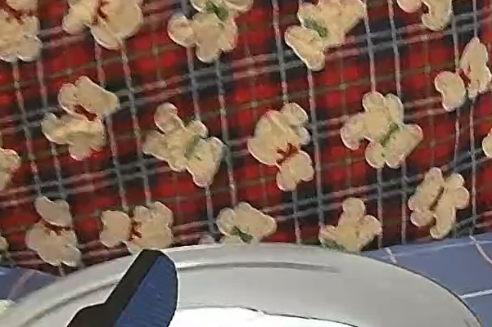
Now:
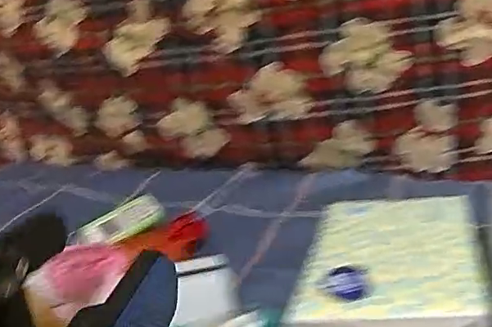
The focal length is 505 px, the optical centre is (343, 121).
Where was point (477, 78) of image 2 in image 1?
[87, 172]
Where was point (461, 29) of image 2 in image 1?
[63, 124]
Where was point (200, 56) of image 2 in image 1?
out of view
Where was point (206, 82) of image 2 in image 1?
out of view
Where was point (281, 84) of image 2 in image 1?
out of view
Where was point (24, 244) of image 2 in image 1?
moved
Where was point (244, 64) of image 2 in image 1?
out of view
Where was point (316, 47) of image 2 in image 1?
out of view
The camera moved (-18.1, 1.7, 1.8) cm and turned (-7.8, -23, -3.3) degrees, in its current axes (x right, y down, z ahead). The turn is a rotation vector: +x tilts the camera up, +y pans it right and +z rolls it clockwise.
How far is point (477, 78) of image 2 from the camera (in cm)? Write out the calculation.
Same point in image 1: (87, 172)
Lens distortion: too large to triangulate
Depth by eye ≈ 46.3 cm
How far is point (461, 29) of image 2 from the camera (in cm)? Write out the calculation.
Same point in image 1: (63, 124)
Lens distortion: too large to triangulate
Depth by eye ≈ 44.9 cm
